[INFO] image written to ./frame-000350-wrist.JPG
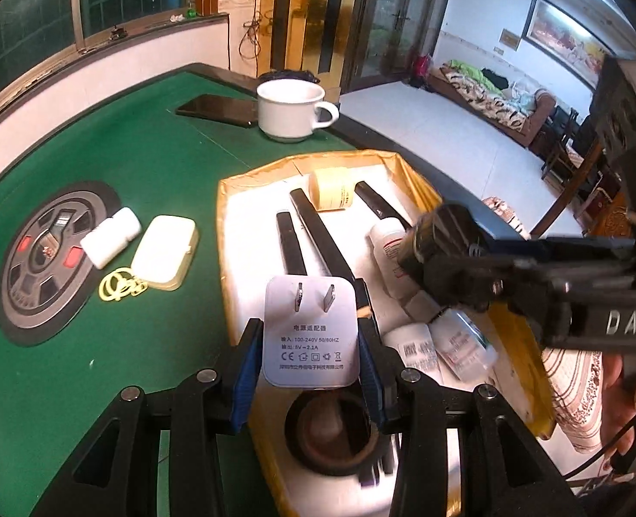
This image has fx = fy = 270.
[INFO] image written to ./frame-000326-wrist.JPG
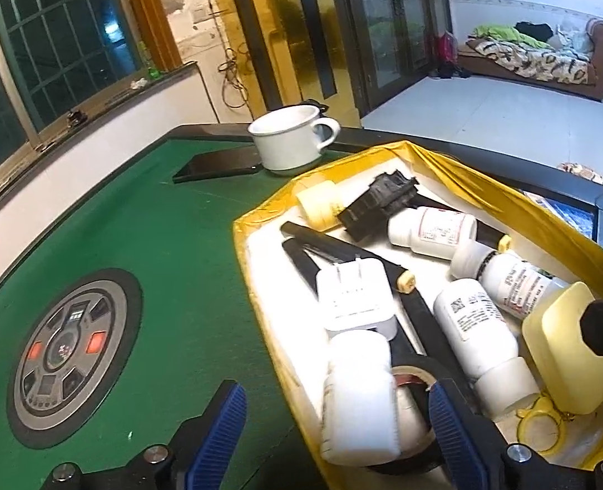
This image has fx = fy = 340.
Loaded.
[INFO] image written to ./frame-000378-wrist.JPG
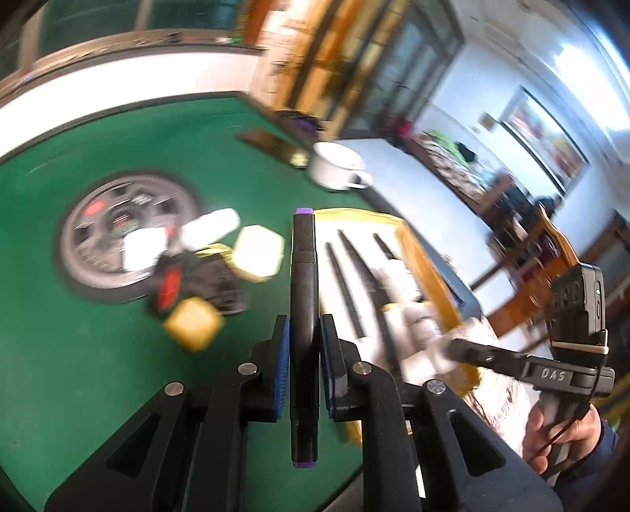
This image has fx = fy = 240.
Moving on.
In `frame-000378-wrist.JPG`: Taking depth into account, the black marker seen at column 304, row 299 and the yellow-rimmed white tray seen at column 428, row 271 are 12 inches apart.
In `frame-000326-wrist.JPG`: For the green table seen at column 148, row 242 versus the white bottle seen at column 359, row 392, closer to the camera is the white bottle.
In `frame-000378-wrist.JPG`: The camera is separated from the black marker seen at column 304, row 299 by 5 inches.
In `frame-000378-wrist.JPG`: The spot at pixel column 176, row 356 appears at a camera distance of 8 inches.
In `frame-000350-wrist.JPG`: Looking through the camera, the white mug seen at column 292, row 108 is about 11 inches away.
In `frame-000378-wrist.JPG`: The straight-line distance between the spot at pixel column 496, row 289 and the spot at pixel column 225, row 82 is 128 inches.
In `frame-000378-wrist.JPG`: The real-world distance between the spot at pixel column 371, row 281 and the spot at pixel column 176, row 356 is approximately 10 inches.
